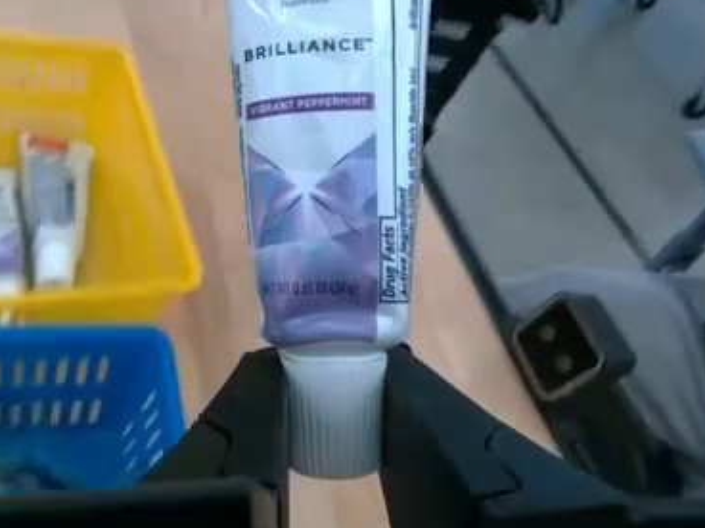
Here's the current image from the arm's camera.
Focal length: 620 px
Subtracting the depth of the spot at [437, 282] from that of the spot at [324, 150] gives -0.29 m.
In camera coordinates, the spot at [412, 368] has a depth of 0.10 m.
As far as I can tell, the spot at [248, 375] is 0.09 m from the camera.
